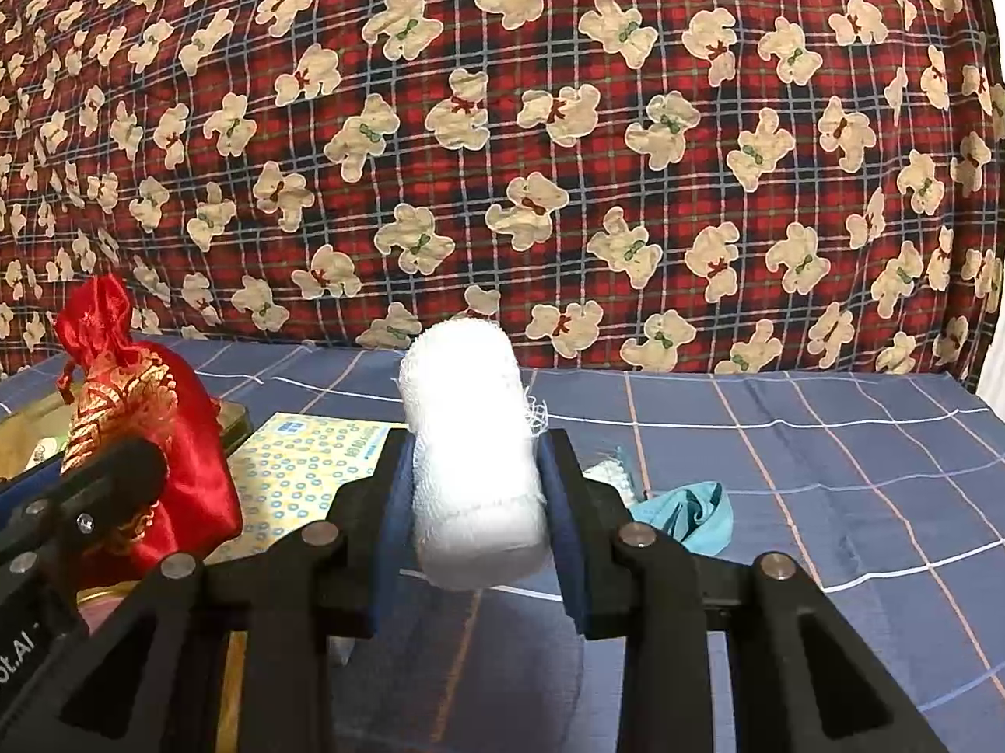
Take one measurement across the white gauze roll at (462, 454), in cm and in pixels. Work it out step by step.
Physical size ≈ 2.9 cm
Edge pixels: (414, 459), (533, 447)
Size in the image = √((533 − 414)² + (459 − 447)²) = 120 px
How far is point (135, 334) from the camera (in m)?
0.56
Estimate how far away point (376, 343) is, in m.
0.49
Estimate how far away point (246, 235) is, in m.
0.47
